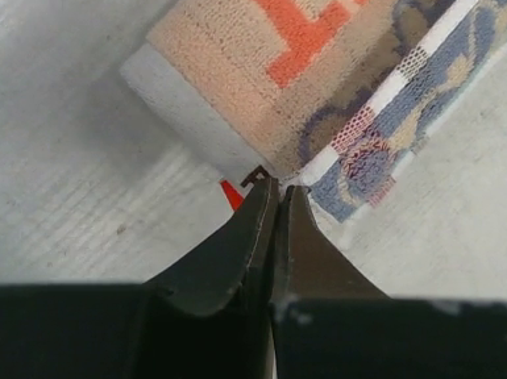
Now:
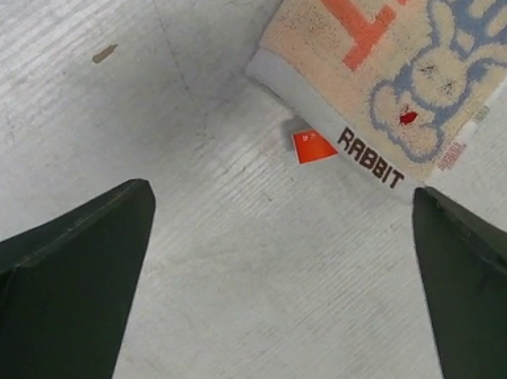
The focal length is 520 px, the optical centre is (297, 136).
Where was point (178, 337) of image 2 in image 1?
hidden
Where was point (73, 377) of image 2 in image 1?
on the gripper
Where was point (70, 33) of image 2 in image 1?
out of view
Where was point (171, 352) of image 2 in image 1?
hidden
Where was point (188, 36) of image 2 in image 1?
out of view
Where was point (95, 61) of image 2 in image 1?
out of view
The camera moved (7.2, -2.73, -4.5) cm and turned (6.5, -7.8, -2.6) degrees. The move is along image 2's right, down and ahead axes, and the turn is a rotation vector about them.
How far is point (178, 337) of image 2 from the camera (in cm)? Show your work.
Match in image 1: hidden, so can't triangulate
Estimated depth ≈ 26.0 cm
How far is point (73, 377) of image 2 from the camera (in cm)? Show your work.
Match in image 1: it moves with the camera, so can't triangulate
Estimated depth ≈ 10.2 cm
